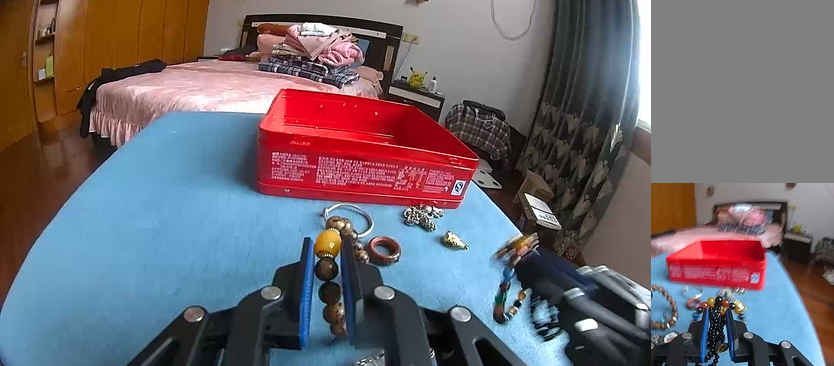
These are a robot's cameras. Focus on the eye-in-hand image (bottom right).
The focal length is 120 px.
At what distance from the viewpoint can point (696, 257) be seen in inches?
17.64

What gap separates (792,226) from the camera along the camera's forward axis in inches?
84.28

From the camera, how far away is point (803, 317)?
0.199 m

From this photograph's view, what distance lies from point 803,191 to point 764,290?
2.424 meters

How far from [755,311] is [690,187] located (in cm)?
418.3

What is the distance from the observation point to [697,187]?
2.975m

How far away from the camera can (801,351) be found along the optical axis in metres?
0.136

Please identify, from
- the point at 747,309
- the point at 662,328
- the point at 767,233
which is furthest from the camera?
the point at 767,233

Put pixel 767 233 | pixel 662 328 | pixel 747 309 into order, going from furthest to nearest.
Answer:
pixel 767 233
pixel 747 309
pixel 662 328

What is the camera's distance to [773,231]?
1.984 meters

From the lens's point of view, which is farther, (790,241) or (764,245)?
(790,241)

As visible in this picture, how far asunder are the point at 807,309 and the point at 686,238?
138.9 cm

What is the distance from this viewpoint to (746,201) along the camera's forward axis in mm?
2451

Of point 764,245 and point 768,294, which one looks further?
point 764,245

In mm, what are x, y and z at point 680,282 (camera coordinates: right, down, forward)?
(-157, 20, 288)

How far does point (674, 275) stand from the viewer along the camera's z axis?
281 millimetres

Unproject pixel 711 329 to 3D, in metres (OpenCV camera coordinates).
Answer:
(-0.027, 0.051, 0.103)

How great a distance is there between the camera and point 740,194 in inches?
96.09

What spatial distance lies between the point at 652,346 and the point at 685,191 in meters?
4.119

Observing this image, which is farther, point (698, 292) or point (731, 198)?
point (731, 198)

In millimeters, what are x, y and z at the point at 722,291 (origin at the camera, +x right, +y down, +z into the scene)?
(-42, 35, 258)

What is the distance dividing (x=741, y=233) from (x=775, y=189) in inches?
58.41

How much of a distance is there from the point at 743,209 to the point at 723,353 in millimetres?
1538
